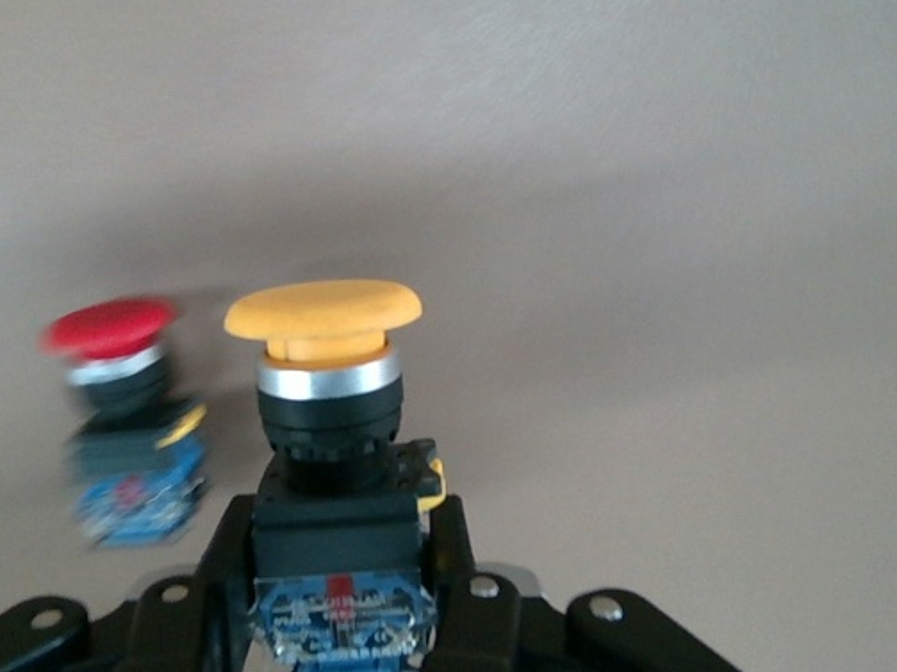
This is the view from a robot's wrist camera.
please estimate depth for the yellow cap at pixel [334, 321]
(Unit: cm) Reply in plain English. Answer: Roughly 13.7cm from the viewpoint.
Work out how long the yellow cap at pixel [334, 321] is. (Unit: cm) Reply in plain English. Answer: That's around 3.7cm.
